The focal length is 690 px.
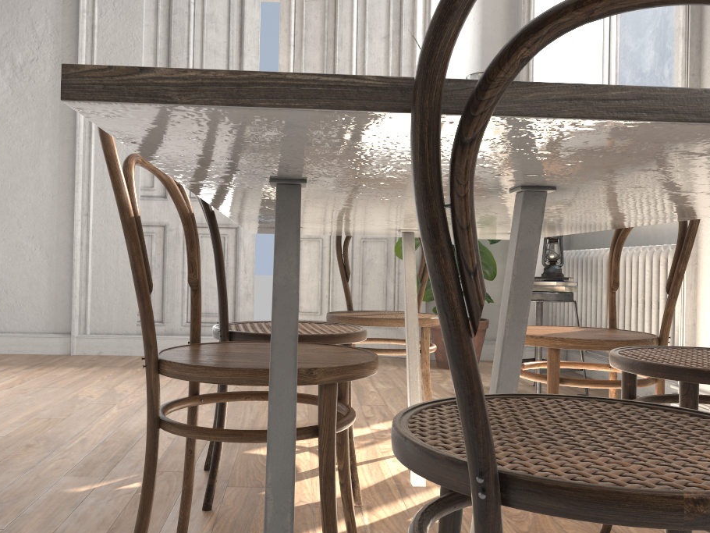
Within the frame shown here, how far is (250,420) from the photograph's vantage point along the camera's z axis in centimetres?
278

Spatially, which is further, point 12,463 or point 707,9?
point 707,9

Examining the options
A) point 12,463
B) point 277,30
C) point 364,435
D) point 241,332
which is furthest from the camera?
point 277,30

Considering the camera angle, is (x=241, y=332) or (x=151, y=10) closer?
(x=241, y=332)

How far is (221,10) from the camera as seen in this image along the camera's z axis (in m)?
4.74

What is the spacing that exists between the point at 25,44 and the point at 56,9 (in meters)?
0.32

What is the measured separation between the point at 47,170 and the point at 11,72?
697 mm

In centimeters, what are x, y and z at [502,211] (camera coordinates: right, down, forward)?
(31, -12, 148)

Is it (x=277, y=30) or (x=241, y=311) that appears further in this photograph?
(x=277, y=30)

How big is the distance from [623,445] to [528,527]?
1.08 meters

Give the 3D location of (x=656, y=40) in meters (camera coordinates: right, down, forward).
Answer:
(1.71, -1.28, 3.96)

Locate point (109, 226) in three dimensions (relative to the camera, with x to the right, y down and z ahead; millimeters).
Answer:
(-1659, -269, 4643)

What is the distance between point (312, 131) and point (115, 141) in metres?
4.35

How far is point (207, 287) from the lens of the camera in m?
4.73

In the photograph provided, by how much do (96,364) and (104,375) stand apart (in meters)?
0.44

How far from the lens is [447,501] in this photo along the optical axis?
2.81 ft

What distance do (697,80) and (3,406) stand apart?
3076 mm

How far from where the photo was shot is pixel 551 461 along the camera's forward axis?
658mm

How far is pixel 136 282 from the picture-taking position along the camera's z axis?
1.21 meters

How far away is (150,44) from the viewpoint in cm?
470

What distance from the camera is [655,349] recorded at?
1.65m

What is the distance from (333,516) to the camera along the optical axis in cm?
120

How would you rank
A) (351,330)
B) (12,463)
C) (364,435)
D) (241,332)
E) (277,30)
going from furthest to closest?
(277,30) → (364,435) → (12,463) → (351,330) → (241,332)
